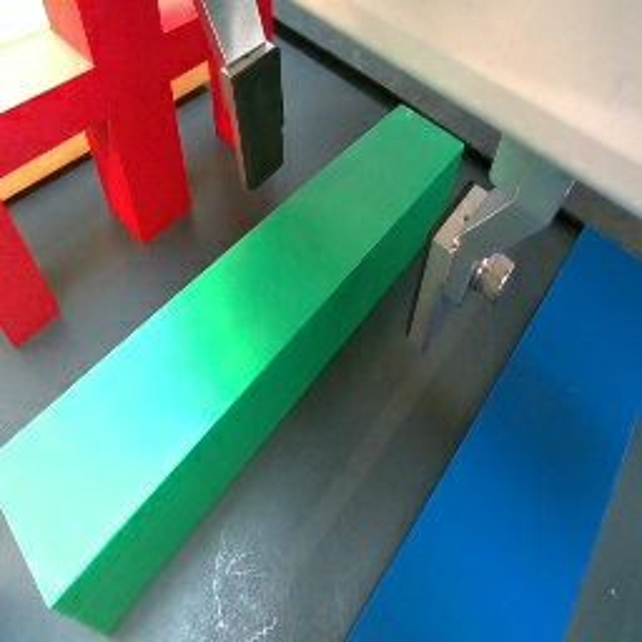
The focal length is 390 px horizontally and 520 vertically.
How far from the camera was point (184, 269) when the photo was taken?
18.6 centimetres

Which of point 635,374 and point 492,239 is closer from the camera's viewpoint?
point 492,239

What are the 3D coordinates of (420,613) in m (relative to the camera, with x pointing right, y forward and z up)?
(0.025, 0.092, -0.052)

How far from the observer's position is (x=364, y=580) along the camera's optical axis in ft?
0.420

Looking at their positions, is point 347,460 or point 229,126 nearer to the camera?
point 347,460

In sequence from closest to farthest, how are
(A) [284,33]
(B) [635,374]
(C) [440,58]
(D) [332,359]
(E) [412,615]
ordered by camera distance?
(C) [440,58], (E) [412,615], (B) [635,374], (D) [332,359], (A) [284,33]

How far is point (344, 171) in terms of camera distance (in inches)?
6.64

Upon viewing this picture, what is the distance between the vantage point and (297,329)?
12.8 cm

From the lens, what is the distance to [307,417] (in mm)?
154

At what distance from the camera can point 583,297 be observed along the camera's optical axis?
14.3cm

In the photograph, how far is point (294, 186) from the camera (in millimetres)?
220

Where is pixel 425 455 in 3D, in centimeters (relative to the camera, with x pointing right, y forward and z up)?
(4.3, 15.0, -3.9)

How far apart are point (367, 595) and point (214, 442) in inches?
2.45

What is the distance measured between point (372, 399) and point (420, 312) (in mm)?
43

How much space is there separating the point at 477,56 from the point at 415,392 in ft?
0.383

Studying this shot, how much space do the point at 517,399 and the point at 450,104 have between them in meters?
0.172

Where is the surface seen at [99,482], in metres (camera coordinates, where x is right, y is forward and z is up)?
(-0.056, 0.101, -0.032)

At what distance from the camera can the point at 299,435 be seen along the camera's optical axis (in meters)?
0.151

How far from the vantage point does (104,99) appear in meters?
0.147

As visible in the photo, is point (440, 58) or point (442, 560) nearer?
point (440, 58)

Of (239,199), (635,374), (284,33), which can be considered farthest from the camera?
(284,33)

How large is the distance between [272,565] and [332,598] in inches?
0.82

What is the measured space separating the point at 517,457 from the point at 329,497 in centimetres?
6.3
